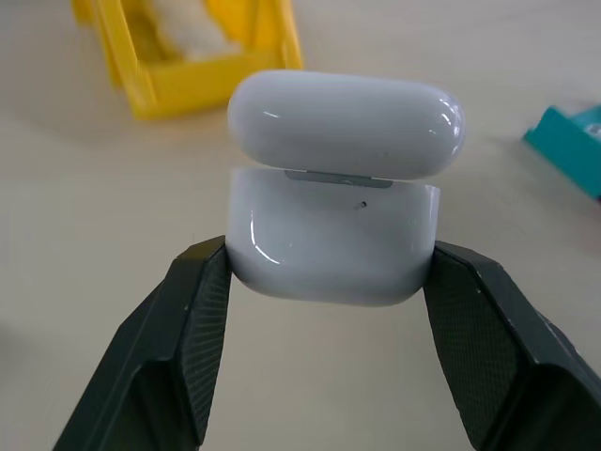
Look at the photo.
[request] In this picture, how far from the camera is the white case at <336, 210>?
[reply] Around 9 cm
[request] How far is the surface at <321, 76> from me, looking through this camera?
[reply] Around 8 cm
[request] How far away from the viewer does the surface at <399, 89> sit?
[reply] Around 8 cm
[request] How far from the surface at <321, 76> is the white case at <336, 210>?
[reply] Around 3 cm
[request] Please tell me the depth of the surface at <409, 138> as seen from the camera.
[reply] Around 8 cm
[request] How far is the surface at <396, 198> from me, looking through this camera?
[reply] Around 9 cm
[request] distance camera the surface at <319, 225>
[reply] Around 9 cm
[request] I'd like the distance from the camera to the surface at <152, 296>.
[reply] Around 7 cm
